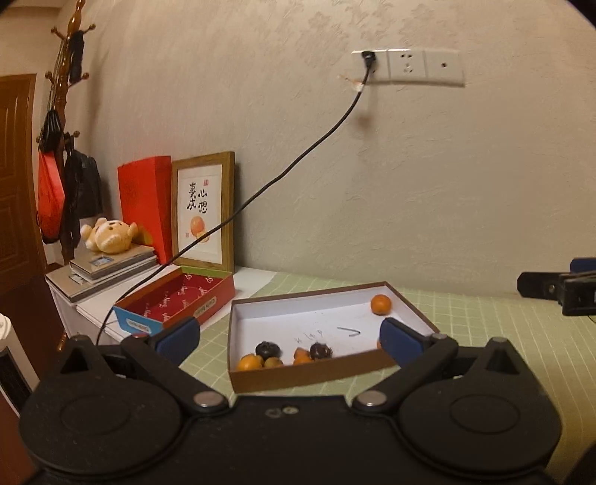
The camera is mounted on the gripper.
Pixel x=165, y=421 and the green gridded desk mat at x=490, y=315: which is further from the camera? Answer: The green gridded desk mat at x=490, y=315.
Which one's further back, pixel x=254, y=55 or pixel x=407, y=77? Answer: Pixel x=254, y=55.
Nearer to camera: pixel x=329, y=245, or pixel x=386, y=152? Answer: Pixel x=386, y=152.
